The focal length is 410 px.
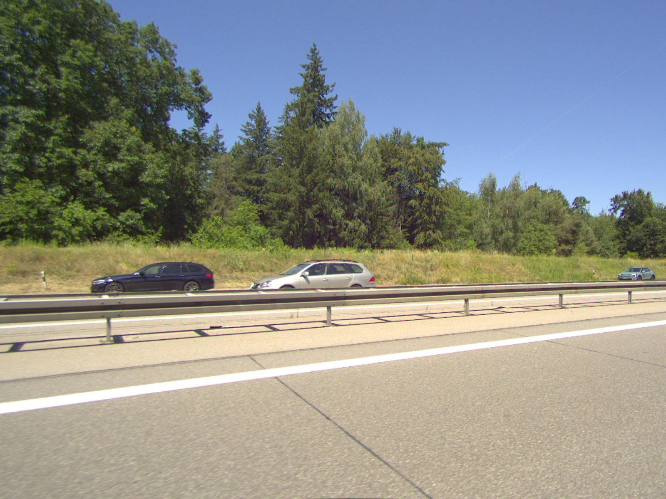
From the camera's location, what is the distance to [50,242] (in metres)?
26.6

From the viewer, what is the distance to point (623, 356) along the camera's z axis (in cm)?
575

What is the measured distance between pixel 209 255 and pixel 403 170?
40034 millimetres

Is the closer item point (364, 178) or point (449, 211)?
point (364, 178)

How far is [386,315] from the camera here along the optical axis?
31.4 ft

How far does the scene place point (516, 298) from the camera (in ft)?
44.9

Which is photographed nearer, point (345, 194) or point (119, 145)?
point (119, 145)

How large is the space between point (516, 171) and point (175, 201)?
48.7 metres

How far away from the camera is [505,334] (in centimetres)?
723

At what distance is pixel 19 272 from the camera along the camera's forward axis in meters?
23.0

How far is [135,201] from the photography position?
128 ft

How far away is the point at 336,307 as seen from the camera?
36.8ft

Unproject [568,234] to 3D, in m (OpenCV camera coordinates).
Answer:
(37.89, -2.26, 63.87)

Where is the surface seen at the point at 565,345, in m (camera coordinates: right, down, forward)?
(3.79, 1.50, 6.46)

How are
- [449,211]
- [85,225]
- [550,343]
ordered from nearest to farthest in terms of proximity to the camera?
[550,343] < [85,225] < [449,211]

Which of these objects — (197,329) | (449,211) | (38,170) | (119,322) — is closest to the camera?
(197,329)

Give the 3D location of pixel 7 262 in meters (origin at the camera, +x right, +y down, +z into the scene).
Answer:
(-17.38, 0.68, 22.95)

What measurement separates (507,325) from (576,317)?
2.32 metres

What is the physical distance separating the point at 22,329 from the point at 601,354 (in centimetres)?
985

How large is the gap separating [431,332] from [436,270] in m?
28.4

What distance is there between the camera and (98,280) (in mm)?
23703

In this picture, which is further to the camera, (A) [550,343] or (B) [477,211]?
(B) [477,211]

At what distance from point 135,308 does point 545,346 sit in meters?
6.54
